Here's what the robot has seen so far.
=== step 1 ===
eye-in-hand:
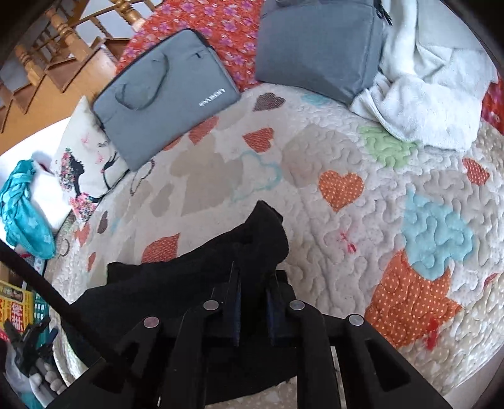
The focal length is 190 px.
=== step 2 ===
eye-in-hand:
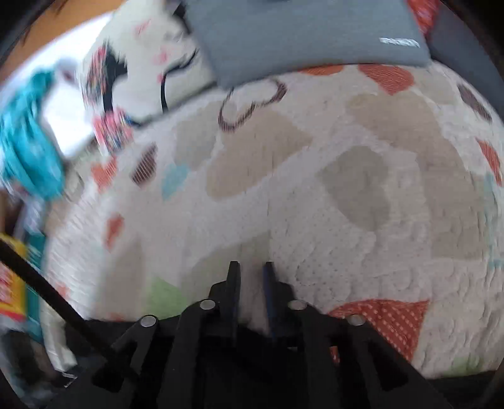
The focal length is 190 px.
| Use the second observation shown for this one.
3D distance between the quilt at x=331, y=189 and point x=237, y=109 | 7 inches |
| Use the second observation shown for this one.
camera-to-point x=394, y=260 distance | 4 inches |
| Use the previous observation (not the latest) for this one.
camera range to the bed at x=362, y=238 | 6 inches |
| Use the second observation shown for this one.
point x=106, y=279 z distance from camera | 9 inches |
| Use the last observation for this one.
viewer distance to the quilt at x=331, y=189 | 5 inches |
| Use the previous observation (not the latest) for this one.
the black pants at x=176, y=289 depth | 7 inches |
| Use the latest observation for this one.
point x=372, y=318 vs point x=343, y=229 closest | Point x=372, y=318 |
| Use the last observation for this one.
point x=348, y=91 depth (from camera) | 7 inches |
